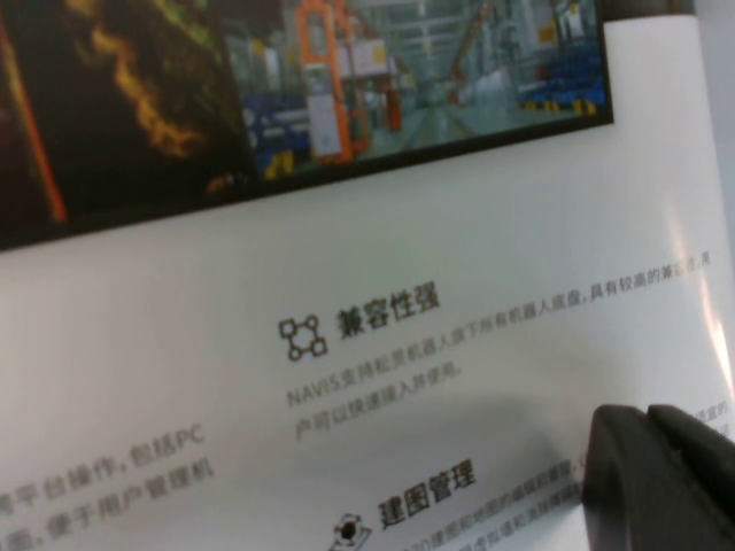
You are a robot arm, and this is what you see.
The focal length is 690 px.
The camera is separated from the spot at (x=694, y=116) by 131 mm.
From the viewpoint of this photo, the spot at (x=706, y=269) is 132 mm away.
Seen from the camera, the spot at (x=148, y=204) lies at a depth of 90 mm.
